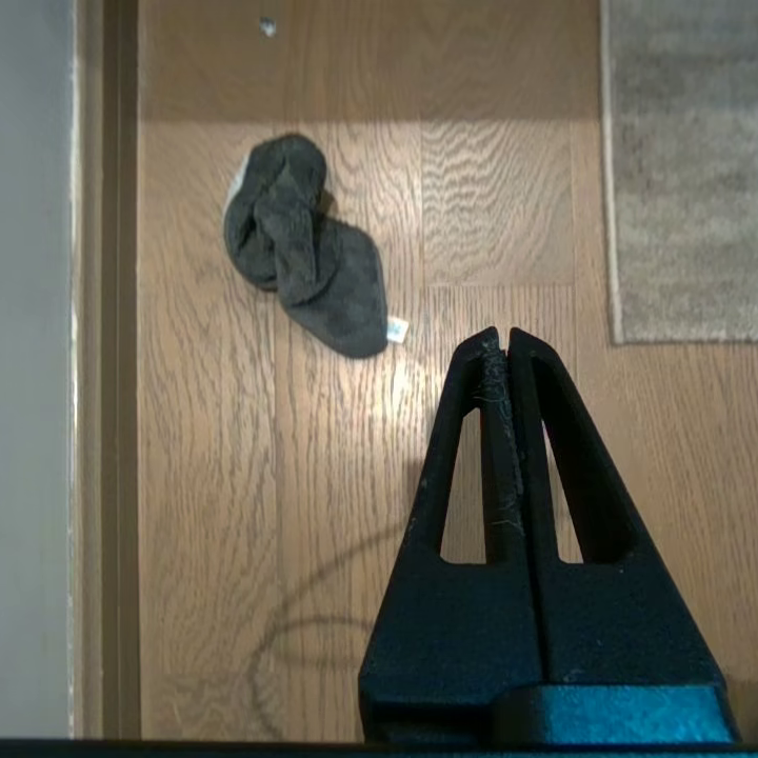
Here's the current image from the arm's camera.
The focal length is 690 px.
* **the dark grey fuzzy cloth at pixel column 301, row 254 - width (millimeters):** 94
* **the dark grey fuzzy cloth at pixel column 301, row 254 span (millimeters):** 178
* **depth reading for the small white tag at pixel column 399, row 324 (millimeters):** 585
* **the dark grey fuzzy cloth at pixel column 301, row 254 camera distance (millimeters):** 514
